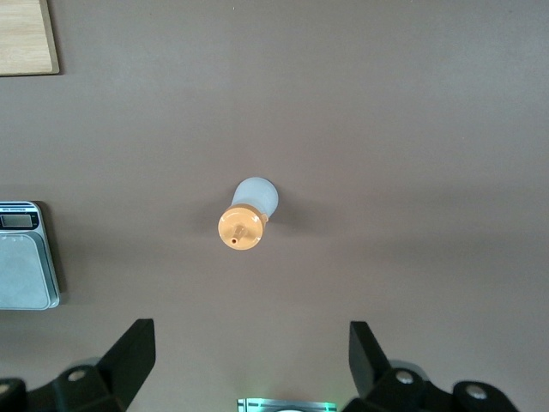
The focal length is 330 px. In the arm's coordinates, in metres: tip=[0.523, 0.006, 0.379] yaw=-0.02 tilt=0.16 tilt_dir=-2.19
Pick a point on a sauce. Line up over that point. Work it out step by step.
Sauce: pixel (244, 219)
Where the gripper would land: (288, 186)
Error right in the picture: about -0.044 m
Error up in the picture: about -0.009 m
Picture right, in the arm's axes = (cos(yaw), sin(yaw)) = (cos(-0.02), sin(-0.02)) = (1.000, -0.020)
Picture up, in the arm's axes = (-sin(yaw), cos(yaw)) = (0.020, 1.000)
Move = error right * picture right + error up * picture up = -0.044 * (1.000, -0.020) + (-0.009) * (0.020, 1.000) = (-0.044, -0.008) m
Goal = tip + move = (0.523, 0.006) + (-0.044, -0.008) = (0.479, -0.002) m
Distance to move = sqrt((-0.044)^2 + (-0.008)^2) = 0.045 m
Lined up already (within 0.02 m)? 0.045 >= 0.02, so no
